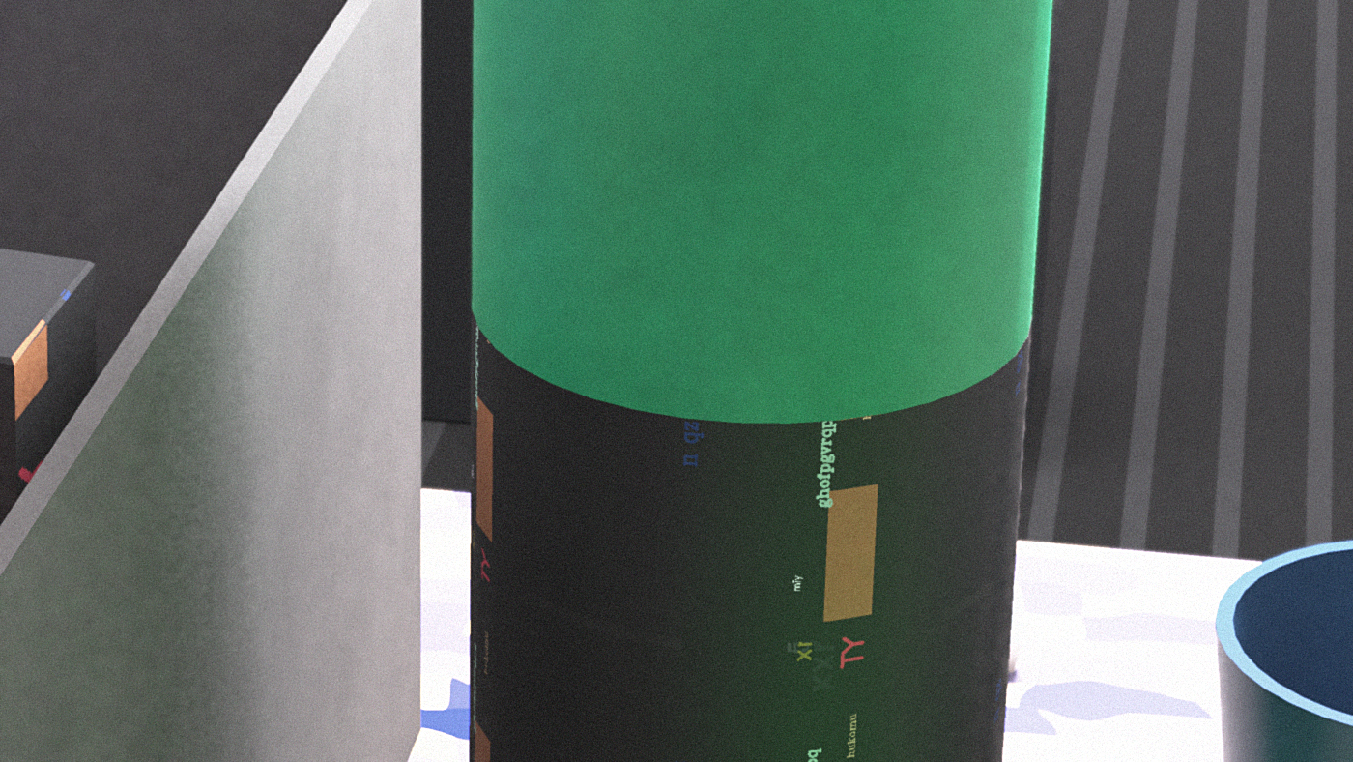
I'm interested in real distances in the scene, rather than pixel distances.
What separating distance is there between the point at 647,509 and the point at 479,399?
0.127ft

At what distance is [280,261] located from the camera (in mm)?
698

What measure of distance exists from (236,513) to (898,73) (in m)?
0.138

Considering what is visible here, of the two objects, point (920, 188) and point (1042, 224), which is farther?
point (1042, 224)

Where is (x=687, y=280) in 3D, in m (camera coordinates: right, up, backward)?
(0.002, 0.015, -0.626)

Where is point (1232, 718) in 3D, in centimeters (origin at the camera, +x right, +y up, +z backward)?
(9.4, -5.7, -72.4)

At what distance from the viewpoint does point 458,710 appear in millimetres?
869

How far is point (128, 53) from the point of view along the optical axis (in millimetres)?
805

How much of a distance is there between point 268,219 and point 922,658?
0.127m

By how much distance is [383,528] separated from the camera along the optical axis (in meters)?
0.803

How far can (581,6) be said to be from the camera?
2.023ft

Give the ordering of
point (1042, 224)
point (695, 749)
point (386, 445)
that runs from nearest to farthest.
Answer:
point (695, 749)
point (386, 445)
point (1042, 224)

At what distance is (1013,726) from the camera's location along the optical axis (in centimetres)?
86.8

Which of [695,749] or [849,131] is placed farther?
[695,749]

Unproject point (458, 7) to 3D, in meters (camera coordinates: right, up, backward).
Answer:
(-0.136, 0.233, -2.673)

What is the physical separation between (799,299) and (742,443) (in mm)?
25

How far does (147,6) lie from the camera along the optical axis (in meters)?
0.800

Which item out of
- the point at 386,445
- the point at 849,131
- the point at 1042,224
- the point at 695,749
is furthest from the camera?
the point at 1042,224

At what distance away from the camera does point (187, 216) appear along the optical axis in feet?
2.681

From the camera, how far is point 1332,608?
0.759 meters

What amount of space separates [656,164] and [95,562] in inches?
3.90

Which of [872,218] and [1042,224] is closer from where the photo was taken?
[872,218]
